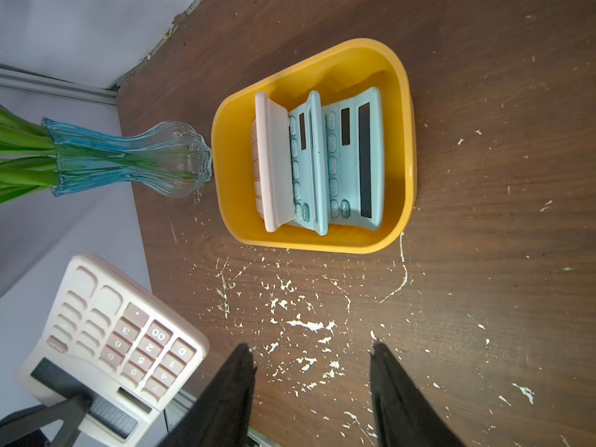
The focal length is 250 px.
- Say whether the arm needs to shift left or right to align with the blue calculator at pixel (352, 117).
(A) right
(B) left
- A
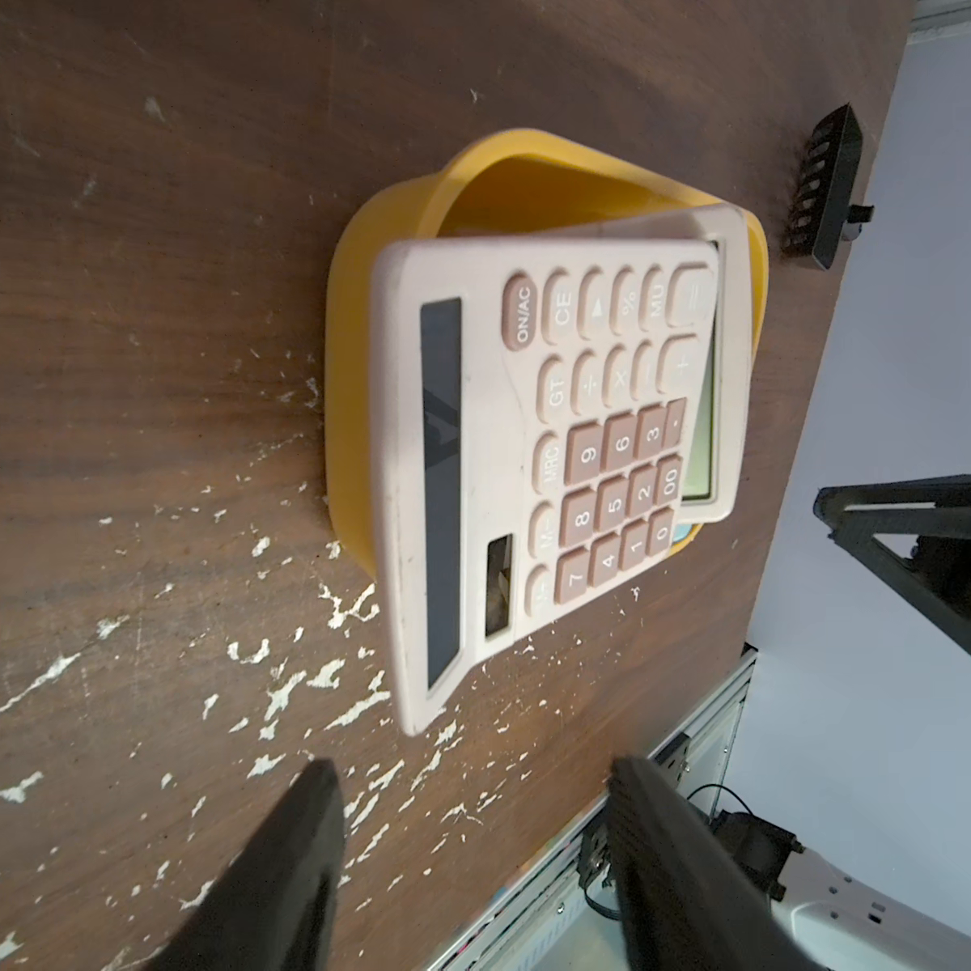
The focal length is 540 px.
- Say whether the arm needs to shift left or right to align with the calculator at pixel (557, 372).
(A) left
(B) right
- B
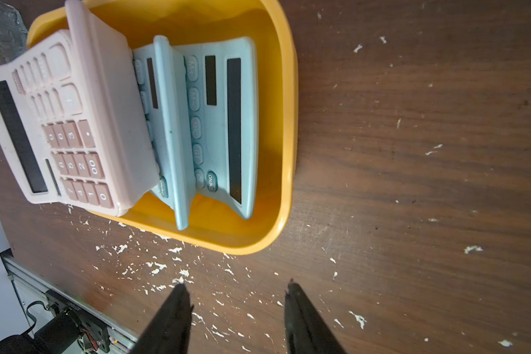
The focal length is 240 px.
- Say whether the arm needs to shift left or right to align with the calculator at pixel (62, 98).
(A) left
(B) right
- A
